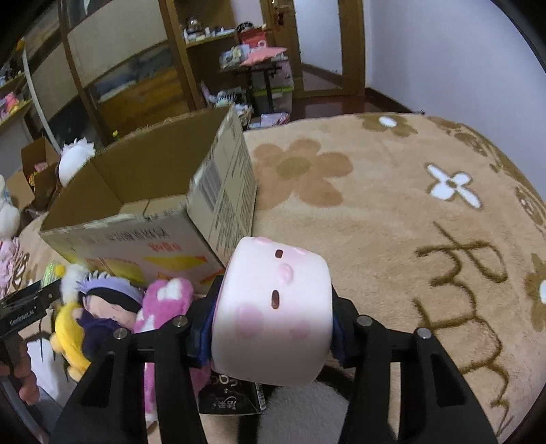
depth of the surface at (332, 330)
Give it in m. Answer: 0.080 m
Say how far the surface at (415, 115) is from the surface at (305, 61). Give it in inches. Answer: 65.3 in
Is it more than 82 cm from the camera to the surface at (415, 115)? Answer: no
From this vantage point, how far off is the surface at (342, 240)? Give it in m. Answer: 0.191 m
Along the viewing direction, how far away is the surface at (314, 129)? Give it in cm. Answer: 32.9 cm
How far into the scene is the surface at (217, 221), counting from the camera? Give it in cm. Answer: 13.0 cm
